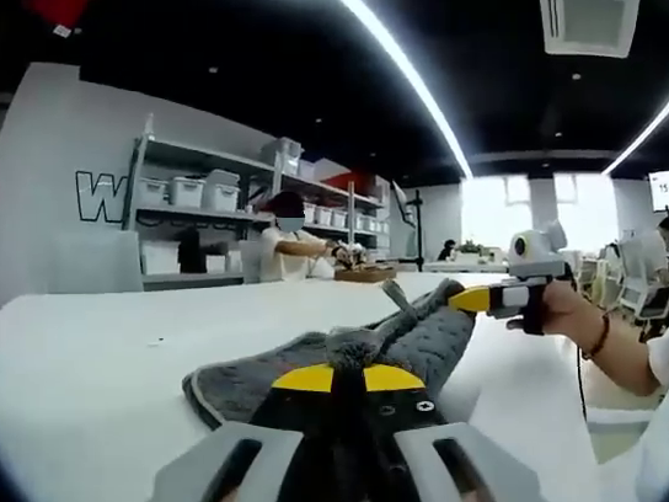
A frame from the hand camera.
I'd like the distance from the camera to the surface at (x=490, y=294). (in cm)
About 22.2 centimetres.
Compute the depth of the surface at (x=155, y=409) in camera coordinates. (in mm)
About 144 millimetres.
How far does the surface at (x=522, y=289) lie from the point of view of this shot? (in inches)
About 8.3 inches.
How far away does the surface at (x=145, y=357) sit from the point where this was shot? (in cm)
About 20.7 centimetres.
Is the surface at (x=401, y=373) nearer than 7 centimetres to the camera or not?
No.
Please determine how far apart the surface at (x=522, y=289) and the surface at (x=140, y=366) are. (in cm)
About 39.4 centimetres.
